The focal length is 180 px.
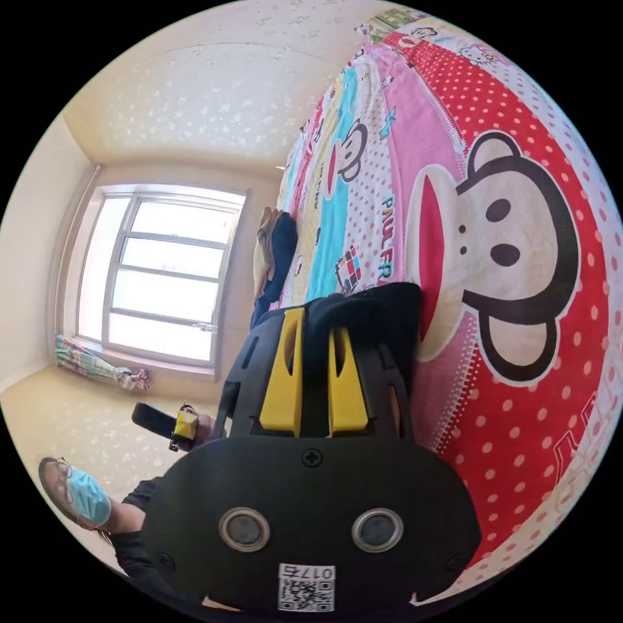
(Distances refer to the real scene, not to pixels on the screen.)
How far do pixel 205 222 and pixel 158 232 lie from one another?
20.30 inches

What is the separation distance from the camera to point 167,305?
4.687 feet

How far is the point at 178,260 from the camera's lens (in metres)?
1.439

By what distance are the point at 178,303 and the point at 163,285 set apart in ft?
0.821

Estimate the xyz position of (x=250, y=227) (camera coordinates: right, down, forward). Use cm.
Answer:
(-60.0, -87.4, 155.3)

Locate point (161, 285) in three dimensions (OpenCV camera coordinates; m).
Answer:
(-1.476, -0.328, 1.388)

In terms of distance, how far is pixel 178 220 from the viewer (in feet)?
4.552

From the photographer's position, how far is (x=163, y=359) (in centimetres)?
139.3

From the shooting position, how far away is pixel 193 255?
149.2 cm

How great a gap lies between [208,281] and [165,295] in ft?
1.562

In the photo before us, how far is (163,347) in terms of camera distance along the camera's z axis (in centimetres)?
142.5

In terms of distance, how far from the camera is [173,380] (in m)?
1.344

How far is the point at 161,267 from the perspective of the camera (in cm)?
137.5

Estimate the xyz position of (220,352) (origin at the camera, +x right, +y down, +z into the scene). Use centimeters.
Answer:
(-87.2, 31.1, 156.7)

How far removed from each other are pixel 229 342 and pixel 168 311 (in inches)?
27.74

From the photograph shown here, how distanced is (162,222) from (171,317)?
0.981 meters

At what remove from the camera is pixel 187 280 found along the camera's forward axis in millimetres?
1491

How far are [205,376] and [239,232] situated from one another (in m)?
1.392
